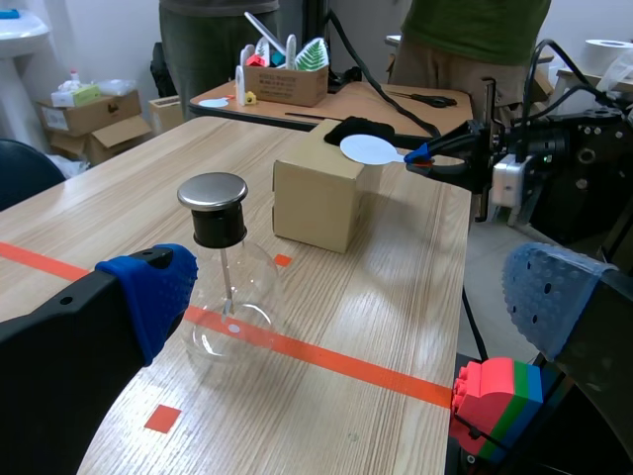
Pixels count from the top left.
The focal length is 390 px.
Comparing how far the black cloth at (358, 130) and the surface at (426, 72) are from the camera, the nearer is the black cloth at (358, 130).
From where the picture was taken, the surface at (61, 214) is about 52 cm away.
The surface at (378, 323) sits 39 cm from the camera.
